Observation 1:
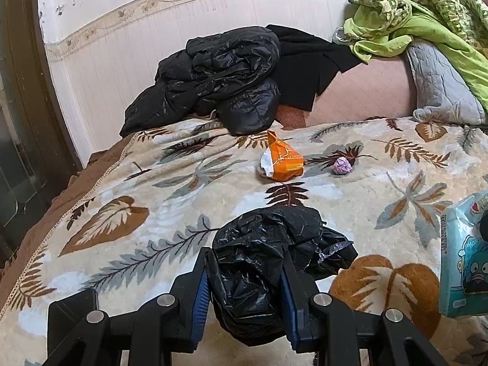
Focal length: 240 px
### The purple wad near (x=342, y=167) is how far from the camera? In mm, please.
355 mm.

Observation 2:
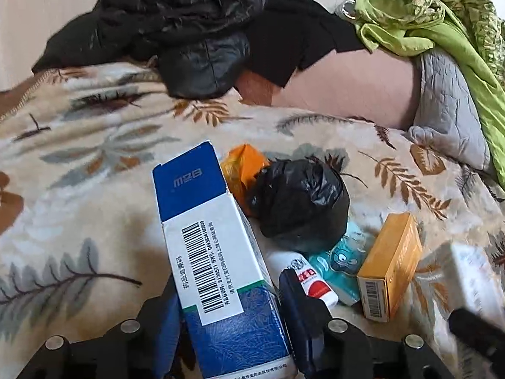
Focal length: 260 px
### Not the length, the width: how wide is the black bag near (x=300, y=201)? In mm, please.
67 mm.

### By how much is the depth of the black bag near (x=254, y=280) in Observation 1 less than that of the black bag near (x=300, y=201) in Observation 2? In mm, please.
55 mm.

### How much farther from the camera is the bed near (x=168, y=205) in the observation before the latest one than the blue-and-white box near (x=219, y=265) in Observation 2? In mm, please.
269 mm.

